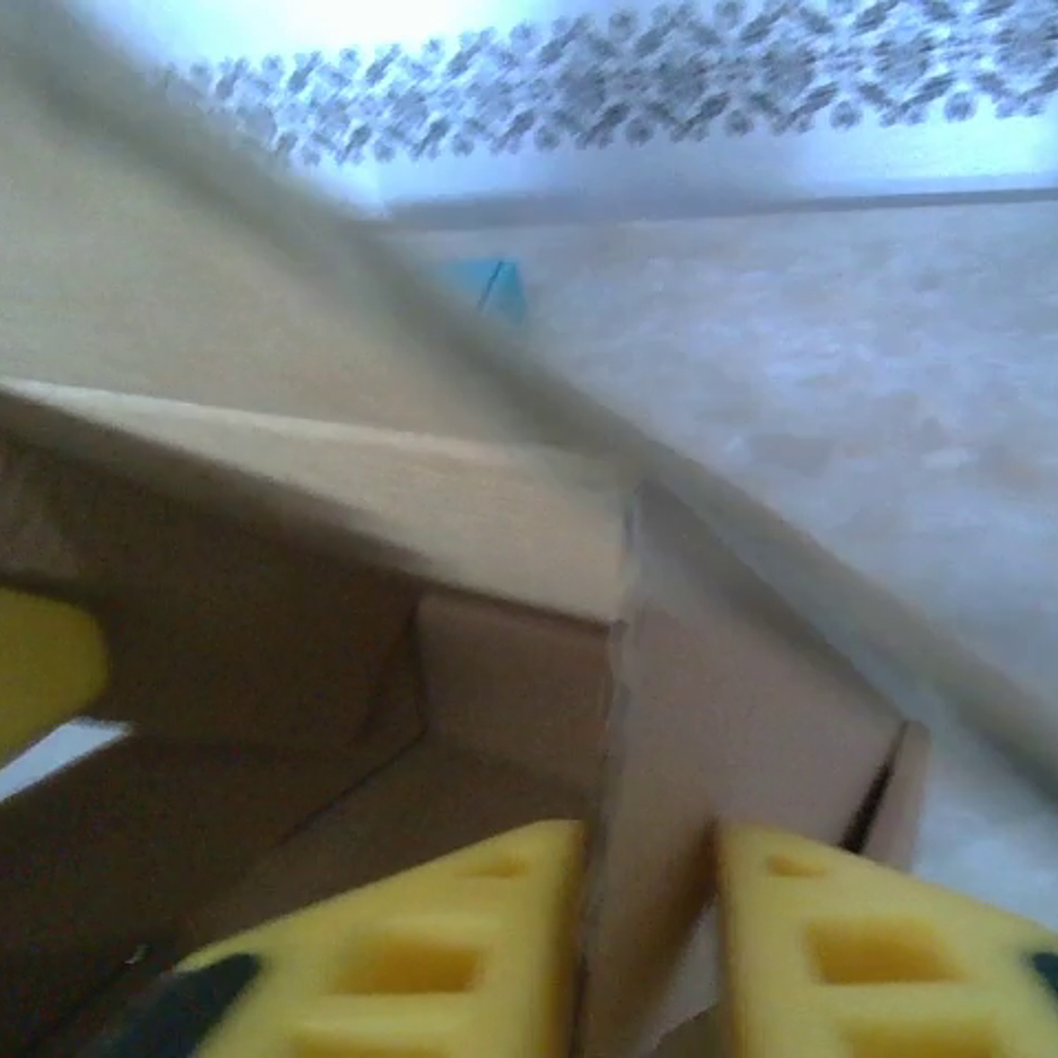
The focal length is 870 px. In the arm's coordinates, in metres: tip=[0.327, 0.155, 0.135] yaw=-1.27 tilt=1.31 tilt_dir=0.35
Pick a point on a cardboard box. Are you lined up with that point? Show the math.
Cardboard box: at (342, 717)
Going straight down, the gripper lands at: (645, 865)
Gap right in the image ≈ -0.091 m
Gap up in the image ≈ 0.088 m
Image right, in the arm's axes = (cos(yaw), sin(yaw)) = (cos(-1.27), sin(-1.27)) = (0.296, -0.955)
Image up, in the arm's axes = (-sin(yaw), cos(yaw)) = (0.955, 0.296)
Move = gap right × image right + gap up × image up = -0.091 × (0.296, -0.955) + 0.088 × (0.955, 0.296) = (0.057, 0.113) m
Target = tip + move = (0.327, 0.155) + (0.057, 0.113) = (0.384, 0.268) m
Distance to move = √(0.057² + 0.113²) = 0.127 m
Lined up (within 0.02 m)? 0.127 ≥ 0.02, so no
